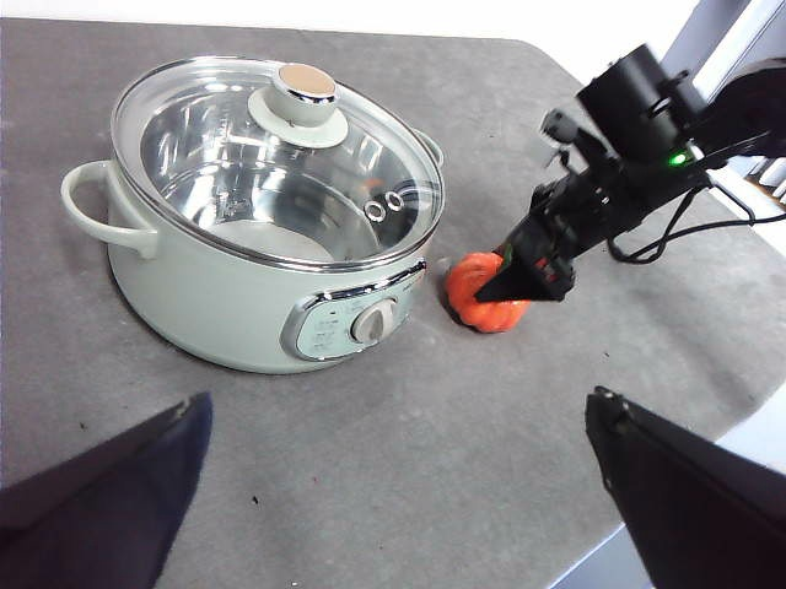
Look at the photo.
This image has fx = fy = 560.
**In the camera view, does sliding the orange pumpkin away from the lid mean moving it left or right?**
right

**If the image is rotated 180 degrees, which side of the orange pumpkin does the lid end up on: left or right?**
right

